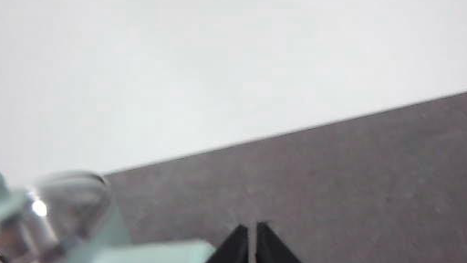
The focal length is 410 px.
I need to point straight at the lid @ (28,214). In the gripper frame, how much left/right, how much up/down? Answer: It's 0.166 m to the left and 0.092 m down.
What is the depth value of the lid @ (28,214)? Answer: Estimated at 0.310 m.
